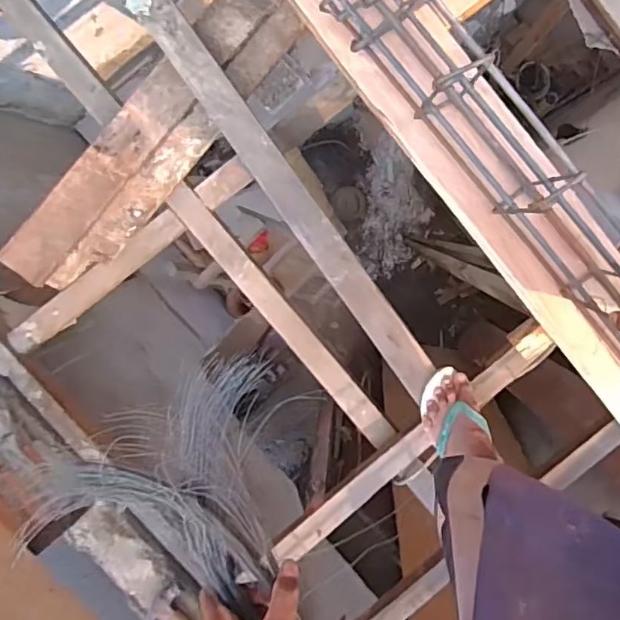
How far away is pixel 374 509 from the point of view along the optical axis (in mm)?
2248

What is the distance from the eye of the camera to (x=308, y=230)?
1.04 metres

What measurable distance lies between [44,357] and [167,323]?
782 mm

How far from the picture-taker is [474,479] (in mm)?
610

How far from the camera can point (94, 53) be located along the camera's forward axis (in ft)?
6.96

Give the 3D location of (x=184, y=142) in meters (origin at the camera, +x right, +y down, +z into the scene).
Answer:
(-0.249, -0.353, 1.135)

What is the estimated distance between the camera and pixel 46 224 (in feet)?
3.69

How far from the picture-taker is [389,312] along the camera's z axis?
105.8 cm

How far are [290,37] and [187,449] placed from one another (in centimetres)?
88.9

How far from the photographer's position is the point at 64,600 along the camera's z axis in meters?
0.98

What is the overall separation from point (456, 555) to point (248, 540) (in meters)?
0.21

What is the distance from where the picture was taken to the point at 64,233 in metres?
1.15

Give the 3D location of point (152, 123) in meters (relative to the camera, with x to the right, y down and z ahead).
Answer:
(-0.304, -0.383, 1.108)

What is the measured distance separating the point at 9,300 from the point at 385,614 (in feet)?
3.61

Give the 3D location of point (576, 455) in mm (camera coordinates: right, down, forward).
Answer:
(627, 329, 1238)

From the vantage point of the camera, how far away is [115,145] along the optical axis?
112.3 cm

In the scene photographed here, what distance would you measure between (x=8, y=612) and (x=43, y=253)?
1.945 feet

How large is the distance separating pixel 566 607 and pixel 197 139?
1.00 m
